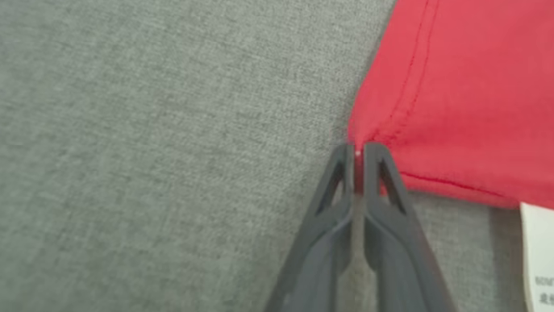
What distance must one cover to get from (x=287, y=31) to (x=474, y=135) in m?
0.072

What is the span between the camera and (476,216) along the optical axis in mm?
112

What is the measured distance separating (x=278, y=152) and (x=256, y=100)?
0.018m

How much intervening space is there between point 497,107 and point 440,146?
0.107 feet

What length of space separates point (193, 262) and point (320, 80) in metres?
0.065

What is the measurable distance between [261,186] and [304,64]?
0.147 ft

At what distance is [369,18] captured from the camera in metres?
0.146

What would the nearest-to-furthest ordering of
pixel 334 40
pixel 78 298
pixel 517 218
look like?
1. pixel 78 298
2. pixel 517 218
3. pixel 334 40

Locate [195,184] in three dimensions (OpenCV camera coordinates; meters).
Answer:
(-0.020, 0.007, 0.105)

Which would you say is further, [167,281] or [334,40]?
[334,40]

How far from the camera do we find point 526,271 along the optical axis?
0.097 m

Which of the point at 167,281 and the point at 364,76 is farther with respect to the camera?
the point at 364,76

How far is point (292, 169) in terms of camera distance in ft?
0.362

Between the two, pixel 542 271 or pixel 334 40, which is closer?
pixel 542 271

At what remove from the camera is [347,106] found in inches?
4.83

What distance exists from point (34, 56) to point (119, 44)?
21 millimetres

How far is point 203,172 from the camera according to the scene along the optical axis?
107 millimetres

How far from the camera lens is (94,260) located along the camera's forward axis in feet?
0.313

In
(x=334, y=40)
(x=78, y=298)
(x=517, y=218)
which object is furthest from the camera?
(x=334, y=40)

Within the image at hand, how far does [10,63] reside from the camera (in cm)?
11.3

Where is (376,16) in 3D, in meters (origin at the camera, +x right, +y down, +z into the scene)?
(0.039, -0.055, 0.147)

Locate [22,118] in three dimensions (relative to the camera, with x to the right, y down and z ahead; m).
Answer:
(-0.061, -0.010, 0.107)

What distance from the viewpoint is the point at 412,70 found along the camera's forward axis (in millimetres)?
127
